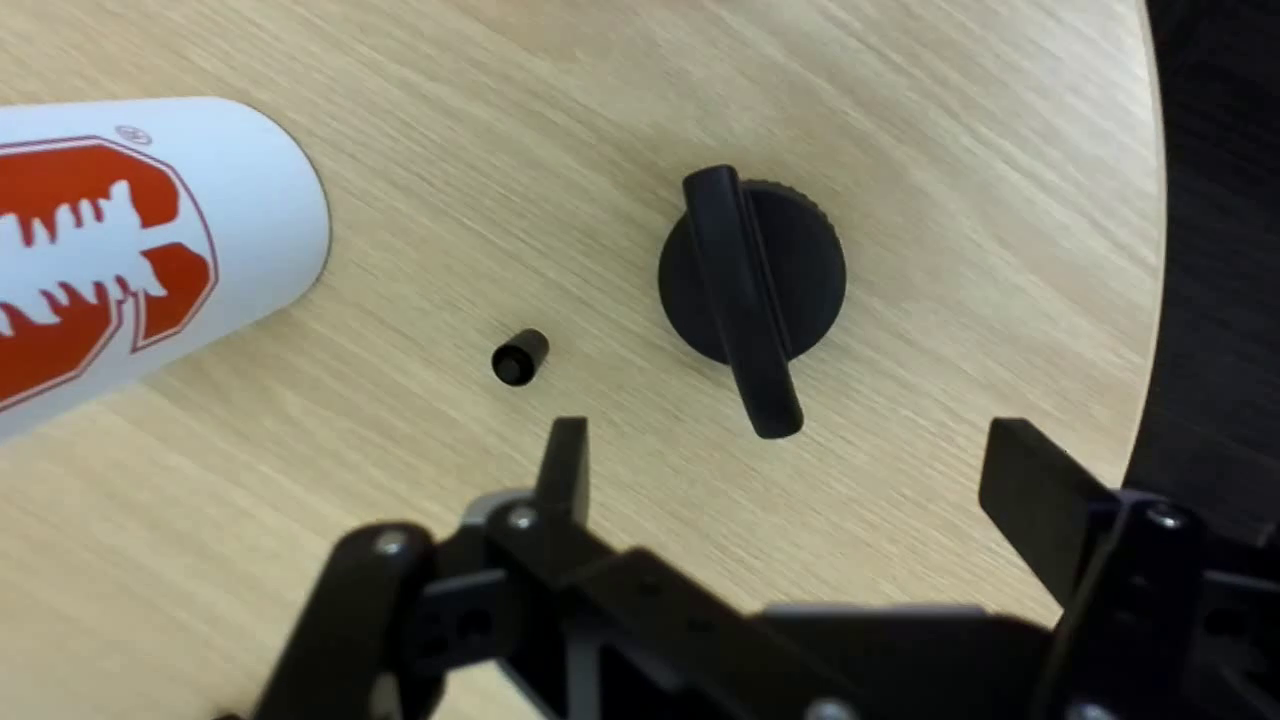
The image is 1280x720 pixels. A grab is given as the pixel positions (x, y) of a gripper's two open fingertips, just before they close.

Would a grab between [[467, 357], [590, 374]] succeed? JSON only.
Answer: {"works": true}

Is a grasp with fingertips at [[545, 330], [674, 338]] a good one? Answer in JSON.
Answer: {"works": false, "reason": "finger_hits_object"}

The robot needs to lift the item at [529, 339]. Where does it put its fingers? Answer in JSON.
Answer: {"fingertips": [[490, 316], [564, 381]]}

